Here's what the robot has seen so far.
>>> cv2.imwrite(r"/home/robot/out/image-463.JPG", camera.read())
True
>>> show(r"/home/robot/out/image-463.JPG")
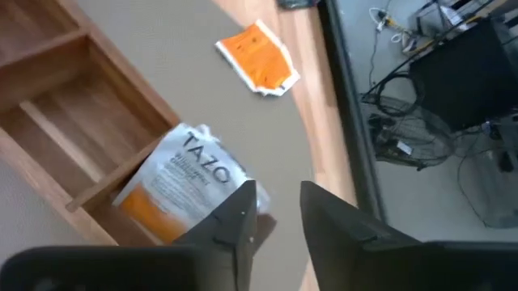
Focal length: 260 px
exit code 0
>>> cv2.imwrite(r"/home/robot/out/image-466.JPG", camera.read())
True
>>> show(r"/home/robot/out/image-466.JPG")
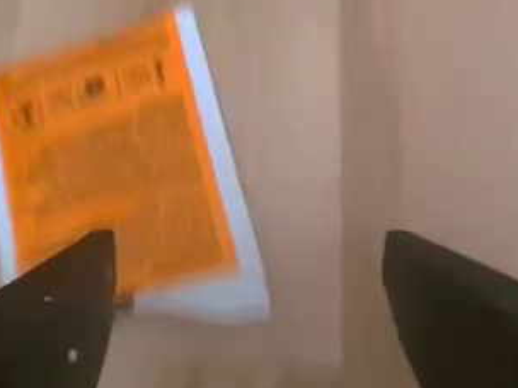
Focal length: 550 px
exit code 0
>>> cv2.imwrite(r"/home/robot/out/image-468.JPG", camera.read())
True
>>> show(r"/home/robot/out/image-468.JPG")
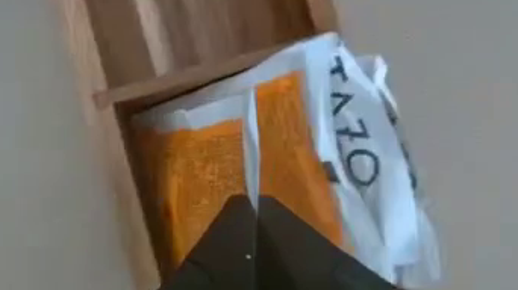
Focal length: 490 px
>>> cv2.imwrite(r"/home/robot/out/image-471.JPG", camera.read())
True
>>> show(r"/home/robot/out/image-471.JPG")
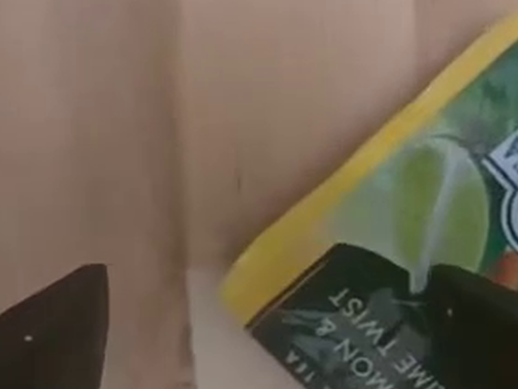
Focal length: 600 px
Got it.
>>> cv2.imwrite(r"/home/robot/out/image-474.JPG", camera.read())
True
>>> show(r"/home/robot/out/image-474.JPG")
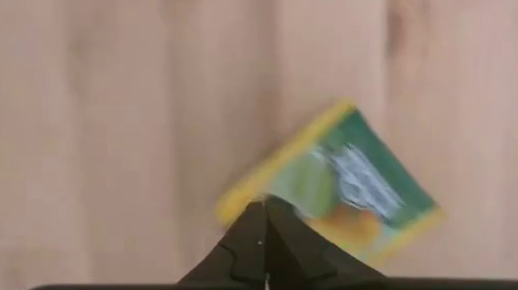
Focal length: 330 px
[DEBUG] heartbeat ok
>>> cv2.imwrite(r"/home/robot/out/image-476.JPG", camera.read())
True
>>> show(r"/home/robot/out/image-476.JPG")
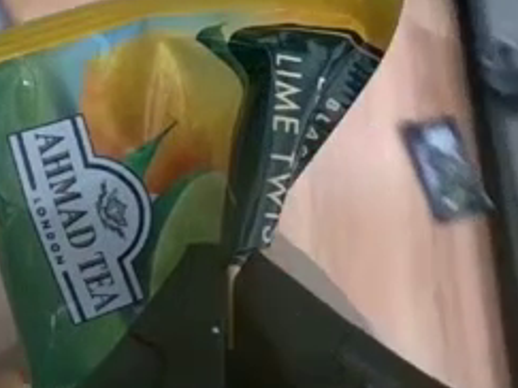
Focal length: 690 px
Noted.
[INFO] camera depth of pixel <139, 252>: 10.9 cm
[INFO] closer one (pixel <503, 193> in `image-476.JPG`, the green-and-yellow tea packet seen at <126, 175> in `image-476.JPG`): The green-and-yellow tea packet seen at <126, 175> in `image-476.JPG`
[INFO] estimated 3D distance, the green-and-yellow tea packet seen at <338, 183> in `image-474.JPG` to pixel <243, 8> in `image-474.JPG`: 8.3 cm
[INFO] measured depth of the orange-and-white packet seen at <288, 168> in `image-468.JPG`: 13.2 cm
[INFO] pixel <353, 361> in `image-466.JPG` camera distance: 12.4 cm
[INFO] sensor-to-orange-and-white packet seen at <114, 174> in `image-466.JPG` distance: 13.3 cm
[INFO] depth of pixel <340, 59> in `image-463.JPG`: 31.6 cm
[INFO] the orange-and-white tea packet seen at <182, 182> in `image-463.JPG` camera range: 14.8 cm
